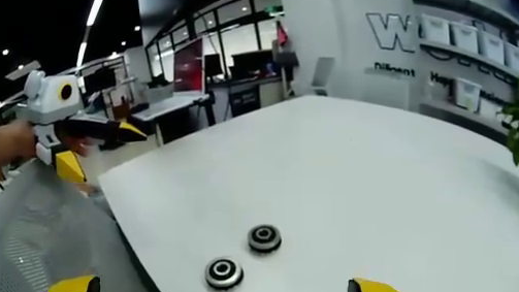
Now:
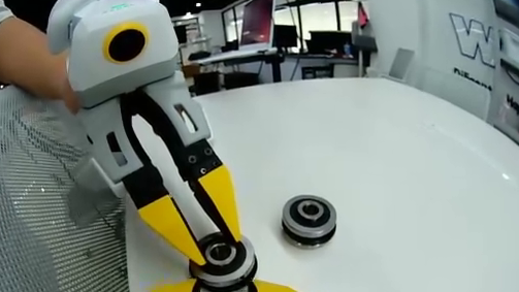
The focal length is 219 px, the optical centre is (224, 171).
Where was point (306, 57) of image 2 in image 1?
[232, 84]
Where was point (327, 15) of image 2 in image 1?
[247, 35]
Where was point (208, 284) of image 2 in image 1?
[222, 287]
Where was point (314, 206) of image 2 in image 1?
[265, 231]
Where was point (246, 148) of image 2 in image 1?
[208, 198]
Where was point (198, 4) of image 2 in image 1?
[123, 43]
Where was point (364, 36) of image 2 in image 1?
[285, 53]
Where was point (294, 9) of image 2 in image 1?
[215, 35]
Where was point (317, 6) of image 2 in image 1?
[237, 28]
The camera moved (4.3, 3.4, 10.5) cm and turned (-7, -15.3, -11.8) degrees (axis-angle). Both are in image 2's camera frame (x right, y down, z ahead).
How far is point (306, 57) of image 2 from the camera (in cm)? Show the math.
In image 1: (232, 84)
Lens distortion: too large to triangulate
Estimated depth ≈ 170.1 cm
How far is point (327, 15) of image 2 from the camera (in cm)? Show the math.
In image 1: (247, 35)
Lens distortion: too large to triangulate
Estimated depth ≈ 251.0 cm
